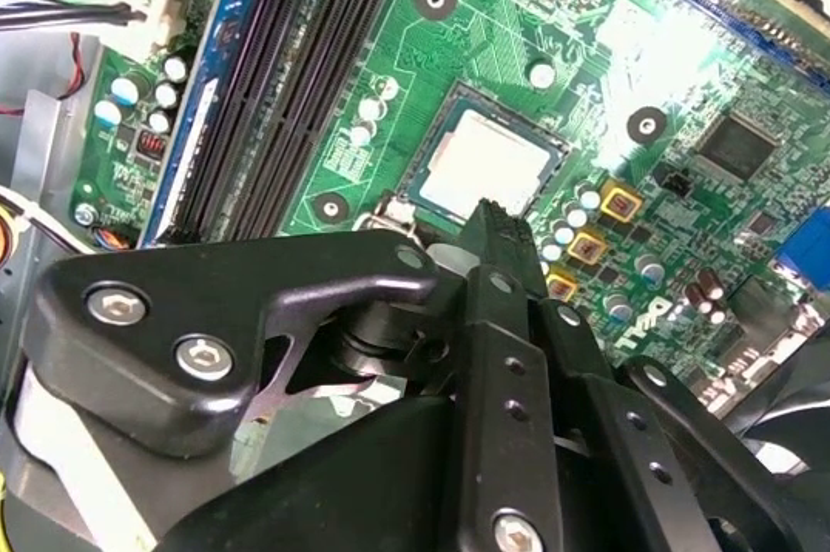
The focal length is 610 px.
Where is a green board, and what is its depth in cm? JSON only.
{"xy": [627, 47], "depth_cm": 18.0}
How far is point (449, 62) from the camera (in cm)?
18.3
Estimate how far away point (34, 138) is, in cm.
20.3
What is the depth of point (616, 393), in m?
0.098
